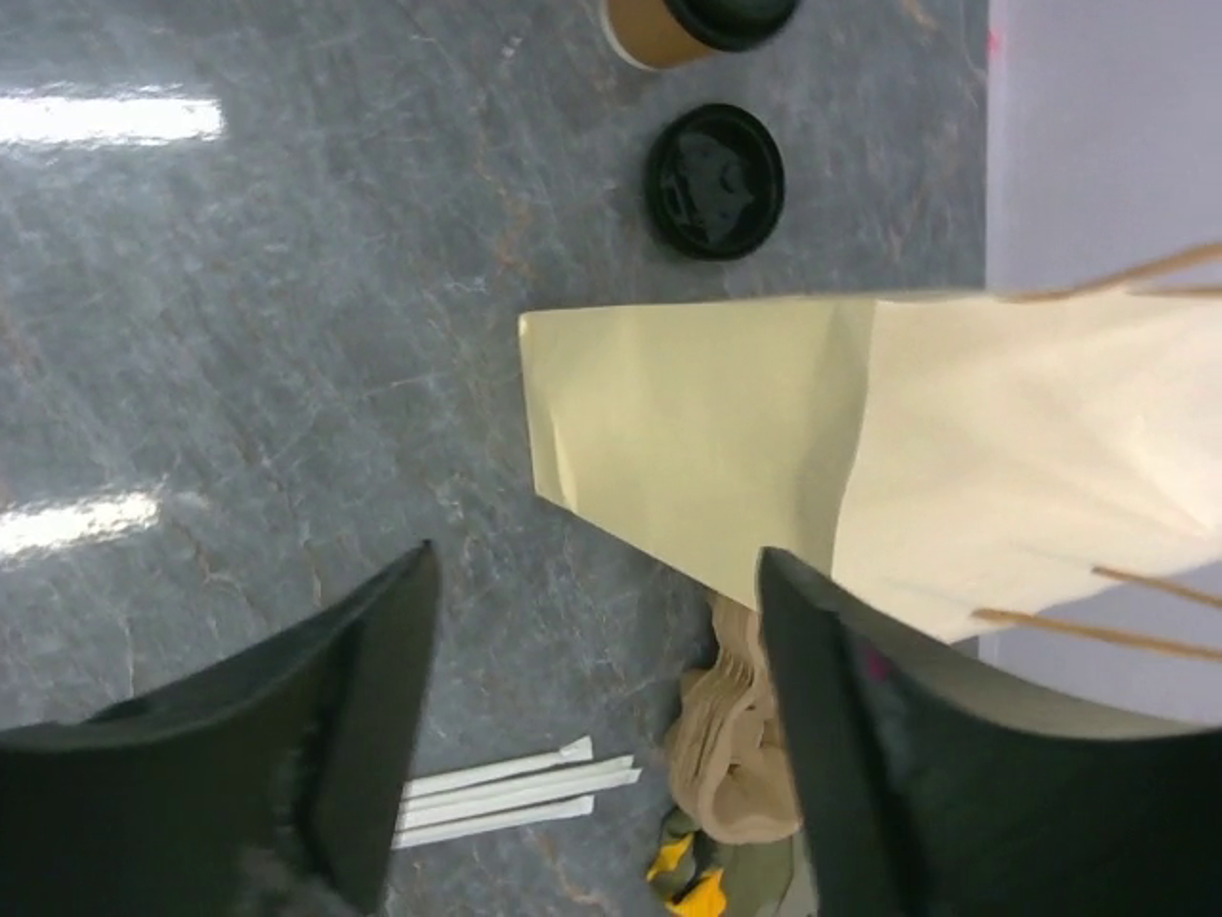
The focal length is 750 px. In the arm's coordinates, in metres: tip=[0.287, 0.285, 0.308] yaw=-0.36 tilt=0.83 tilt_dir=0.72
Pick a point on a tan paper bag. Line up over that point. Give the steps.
Tan paper bag: at (951, 449)
Going straight down, the gripper lands at: (355, 424)
Gap right in the image ≈ 0.132 m
Gap up in the image ≈ 0.011 m, ignoring height (the point only appears below the landing spot because of the viewpoint)
Image right, in the arm's axes = (cos(yaw), sin(yaw)) = (cos(-0.36), sin(-0.36)) = (0.936, -0.352)
Image up, in the arm's axes = (-sin(yaw), cos(yaw)) = (0.352, 0.936)
Move = gap right · image right + gap up · image up = 0.132 · (0.936, -0.352) + 0.011 · (0.352, 0.936) = (0.127, -0.036) m
Goal = tip + move = (0.287, 0.285) + (0.127, -0.036) = (0.414, 0.249) m
Distance to move = √(0.127² + (-0.036)²) = 0.132 m
Lined up already (within 0.02 m)? 0.132 ≥ 0.02, so no
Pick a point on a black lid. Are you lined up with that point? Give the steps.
Black lid: at (715, 172)
Going straight down, the gripper lands at: (355, 424)
Gap right in the image ≈ 0.218 m
Gap up in the image ≈ 0.147 m
Image right, in the arm's axes = (cos(yaw), sin(yaw)) = (cos(-0.36), sin(-0.36)) = (0.936, -0.352)
Image up, in the arm's axes = (-sin(yaw), cos(yaw)) = (0.352, 0.936)
Move = gap right · image right + gap up · image up = 0.218 · (0.936, -0.352) + 0.147 · (0.352, 0.936) = (0.256, 0.061) m
Goal = tip + move = (0.287, 0.285) + (0.256, 0.061) = (0.543, 0.346) m
Distance to move = √(0.256² + 0.061²) = 0.263 m
Lined up (within 0.02 m)? 0.263 ≥ 0.02, so no
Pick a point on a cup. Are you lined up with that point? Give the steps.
Cup: at (652, 33)
Going straight down, the gripper lands at: (355, 424)
Gap right in the image ≈ 0.152 m
Gap up in the image ≈ 0.206 m
Image right, in the arm's axes = (cos(yaw), sin(yaw)) = (cos(-0.36), sin(-0.36)) = (0.936, -0.352)
Image up, in the arm's axes = (-sin(yaw), cos(yaw)) = (0.352, 0.936)
Move = gap right · image right + gap up · image up = 0.152 · (0.936, -0.352) + 0.206 · (0.352, 0.936) = (0.215, 0.139) m
Goal = tip + move = (0.287, 0.285) + (0.215, 0.139) = (0.502, 0.424) m
Distance to move = √(0.215² + 0.139²) = 0.256 m
Lined up (within 0.02 m)? 0.256 ≥ 0.02, so no
